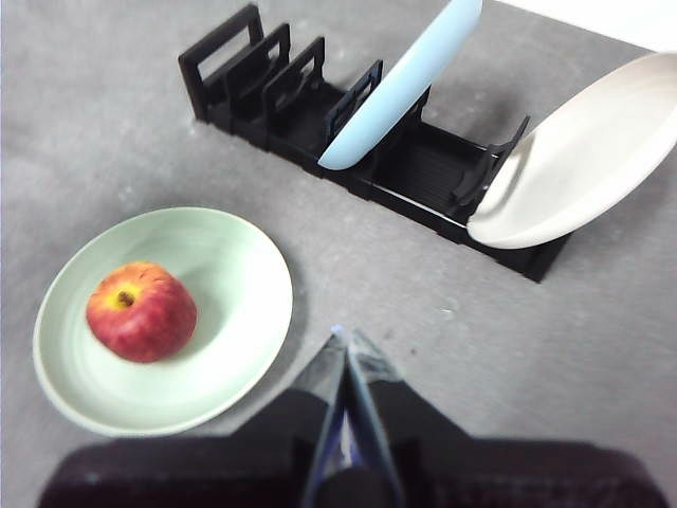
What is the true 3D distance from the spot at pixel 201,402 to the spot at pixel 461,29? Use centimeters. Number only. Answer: 33.2
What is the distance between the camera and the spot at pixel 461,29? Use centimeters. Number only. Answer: 34.5
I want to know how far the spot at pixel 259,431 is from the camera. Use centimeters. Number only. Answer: 7.9
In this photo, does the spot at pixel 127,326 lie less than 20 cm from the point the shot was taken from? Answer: No
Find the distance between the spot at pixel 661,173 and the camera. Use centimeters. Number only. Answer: 49.9
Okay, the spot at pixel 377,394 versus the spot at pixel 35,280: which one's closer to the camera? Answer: spot at pixel 377,394
